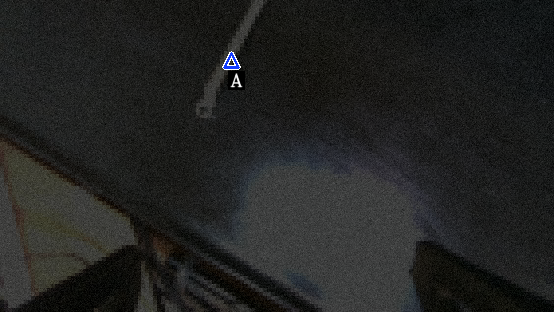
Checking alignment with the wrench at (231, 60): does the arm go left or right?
left
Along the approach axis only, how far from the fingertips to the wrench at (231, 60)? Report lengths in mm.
245
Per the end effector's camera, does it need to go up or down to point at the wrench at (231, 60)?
up
